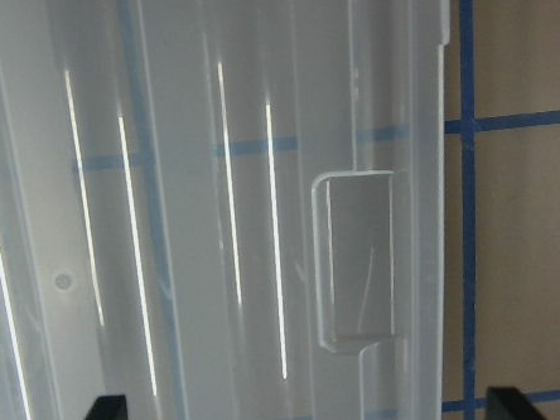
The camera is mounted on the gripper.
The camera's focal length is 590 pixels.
Input: the surface at column 488, row 255 further than 60 centimetres from cam
Output: nope
Input: Quick one: depth of the surface at column 447, row 236?
Output: The surface at column 447, row 236 sits 47.2 centimetres from the camera.
Input: Depth estimate for the surface at column 536, row 294, please.
Output: The surface at column 536, row 294 lies at roughly 48.6 centimetres from the camera.
Input: Tell me the distance from the viewpoint to the surface at column 534, row 51.
Output: By my estimate, the surface at column 534, row 51 is 43.4 centimetres from the camera.
Input: Are the camera and the surface at column 521, row 233 more than 100 centimetres apart?
Output: nope
